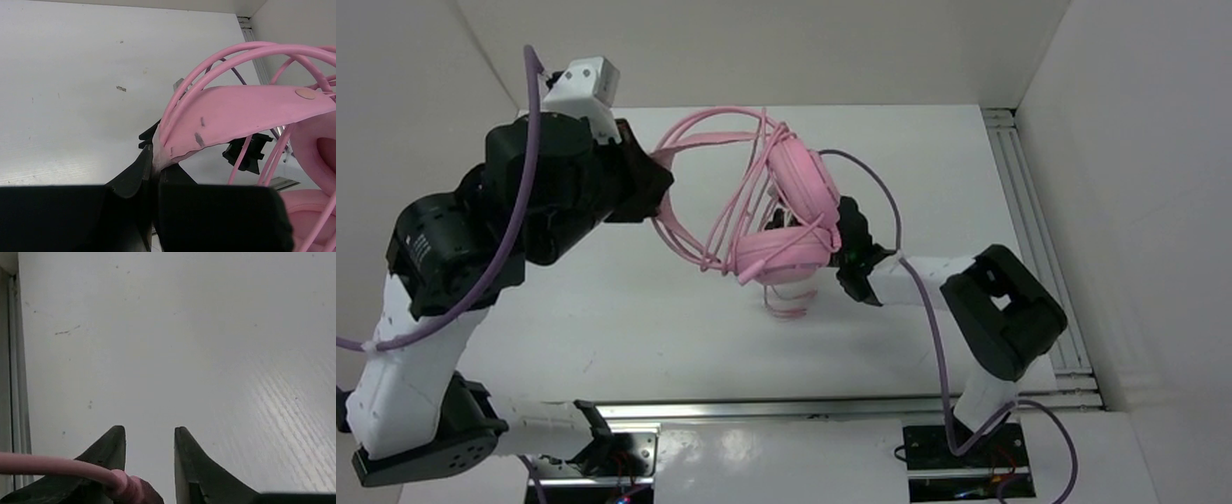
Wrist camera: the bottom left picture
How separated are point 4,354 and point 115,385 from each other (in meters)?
0.228

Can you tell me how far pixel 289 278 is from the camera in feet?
1.032

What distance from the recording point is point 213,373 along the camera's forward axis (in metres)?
0.306

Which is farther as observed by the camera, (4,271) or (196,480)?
(4,271)

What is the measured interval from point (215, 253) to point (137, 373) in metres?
0.153

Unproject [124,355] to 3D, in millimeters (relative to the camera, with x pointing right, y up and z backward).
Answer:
(-46, 23, -367)

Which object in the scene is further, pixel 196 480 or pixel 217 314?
pixel 217 314

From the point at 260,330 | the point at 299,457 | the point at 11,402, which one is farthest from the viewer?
the point at 11,402

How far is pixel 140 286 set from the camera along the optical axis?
40.7 centimetres

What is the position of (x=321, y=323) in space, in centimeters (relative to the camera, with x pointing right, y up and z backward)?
(12.2, 4.3, -28.0)

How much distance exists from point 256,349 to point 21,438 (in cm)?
27.4

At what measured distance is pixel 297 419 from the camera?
0.831 feet

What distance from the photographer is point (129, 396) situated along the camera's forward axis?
33.9 centimetres

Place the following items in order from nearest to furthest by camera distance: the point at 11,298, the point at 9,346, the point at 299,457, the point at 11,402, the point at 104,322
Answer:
the point at 299,457 < the point at 104,322 < the point at 11,402 < the point at 9,346 < the point at 11,298

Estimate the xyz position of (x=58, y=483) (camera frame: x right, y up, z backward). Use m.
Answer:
(-0.027, -0.026, -0.083)

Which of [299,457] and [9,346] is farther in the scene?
[9,346]

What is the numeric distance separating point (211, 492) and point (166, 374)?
25.3cm

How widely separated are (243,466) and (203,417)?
5.3cm

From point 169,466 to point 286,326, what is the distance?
151 mm

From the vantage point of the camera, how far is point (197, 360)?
0.320m

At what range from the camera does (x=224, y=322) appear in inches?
12.79

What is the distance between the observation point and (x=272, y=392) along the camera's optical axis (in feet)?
0.894

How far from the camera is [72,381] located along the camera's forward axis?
1.273 feet
